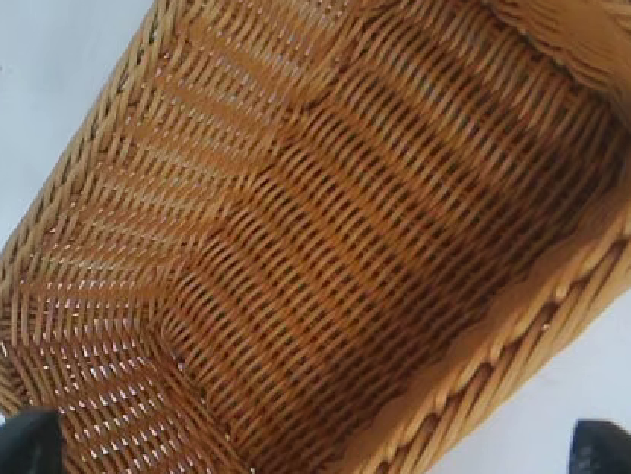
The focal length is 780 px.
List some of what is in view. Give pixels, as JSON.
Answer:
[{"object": "basket", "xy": [555, 315]}]

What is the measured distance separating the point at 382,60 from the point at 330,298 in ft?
0.332

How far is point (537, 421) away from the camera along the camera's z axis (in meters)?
0.284

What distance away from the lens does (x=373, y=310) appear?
1.041 feet

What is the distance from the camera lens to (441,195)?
30.6 centimetres

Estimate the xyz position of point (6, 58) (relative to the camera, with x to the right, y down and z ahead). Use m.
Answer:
(-0.181, -0.105, 0.465)

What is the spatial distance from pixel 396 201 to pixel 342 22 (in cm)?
8.1

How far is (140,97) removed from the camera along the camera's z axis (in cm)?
29.6

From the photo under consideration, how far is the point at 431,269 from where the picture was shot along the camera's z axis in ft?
1.002

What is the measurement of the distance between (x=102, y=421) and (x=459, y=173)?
0.179 meters

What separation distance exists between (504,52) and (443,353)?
0.382 ft

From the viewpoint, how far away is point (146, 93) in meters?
0.296

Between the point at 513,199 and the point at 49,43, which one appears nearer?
the point at 513,199

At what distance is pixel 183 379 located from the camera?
359 millimetres

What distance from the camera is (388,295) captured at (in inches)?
12.36

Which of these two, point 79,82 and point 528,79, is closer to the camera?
point 528,79

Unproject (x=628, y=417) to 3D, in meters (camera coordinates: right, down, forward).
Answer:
(0.108, 0.062, 0.268)
